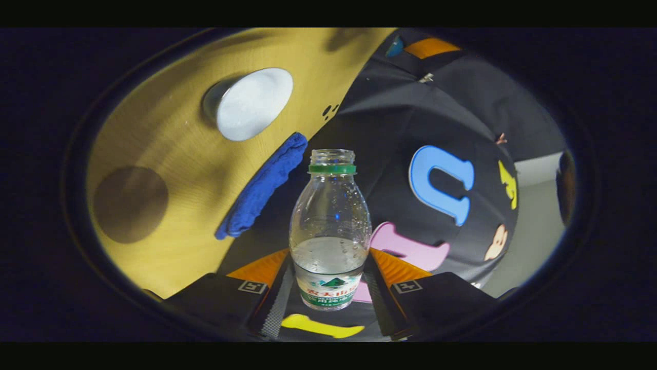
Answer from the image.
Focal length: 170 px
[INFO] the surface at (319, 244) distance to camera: 99 mm
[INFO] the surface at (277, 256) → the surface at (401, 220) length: 416 mm
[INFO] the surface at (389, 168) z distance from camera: 498 mm
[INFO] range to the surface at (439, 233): 436 mm
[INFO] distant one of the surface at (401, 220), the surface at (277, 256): The surface at (401, 220)
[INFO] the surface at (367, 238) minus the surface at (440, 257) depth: -306 mm
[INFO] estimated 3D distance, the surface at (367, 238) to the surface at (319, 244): 34 mm
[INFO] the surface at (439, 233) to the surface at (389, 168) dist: 303 mm
